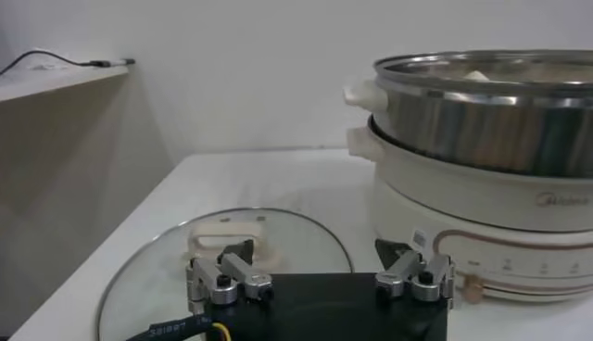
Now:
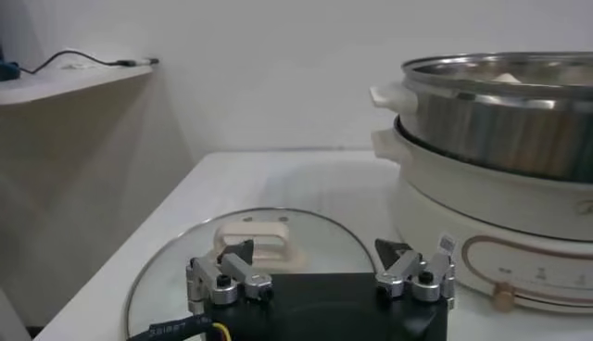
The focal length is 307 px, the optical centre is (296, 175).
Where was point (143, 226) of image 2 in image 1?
[118, 229]
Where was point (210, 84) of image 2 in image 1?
[188, 84]
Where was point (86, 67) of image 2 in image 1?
[58, 67]
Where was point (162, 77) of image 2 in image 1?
[139, 77]
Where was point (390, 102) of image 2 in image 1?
[362, 100]
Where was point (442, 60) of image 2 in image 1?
[413, 59]
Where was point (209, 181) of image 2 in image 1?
[188, 182]
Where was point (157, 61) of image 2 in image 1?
[133, 62]
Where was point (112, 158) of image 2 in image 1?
[88, 161]
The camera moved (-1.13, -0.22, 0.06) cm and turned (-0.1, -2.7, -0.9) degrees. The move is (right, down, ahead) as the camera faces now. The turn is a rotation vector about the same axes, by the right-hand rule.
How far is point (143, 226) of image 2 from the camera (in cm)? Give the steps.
Same point in image 1: (118, 229)
Lens distortion: small
Corrected for the turn = (118, 229) rotated by (0.1, 2.7, 0.9) degrees = (136, 224)
Shift in x = 136 - 143 = -7 px, too small to triangulate
Depth: about 48.3 cm
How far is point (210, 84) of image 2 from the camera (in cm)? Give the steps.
Same point in image 1: (188, 84)
Lens distortion: small
Corrected for the turn = (188, 84) rotated by (0.1, 2.7, 0.9) degrees = (205, 83)
Shift in x = 205 - 210 = -5 px, too small to triangulate
Depth: about 70.9 cm
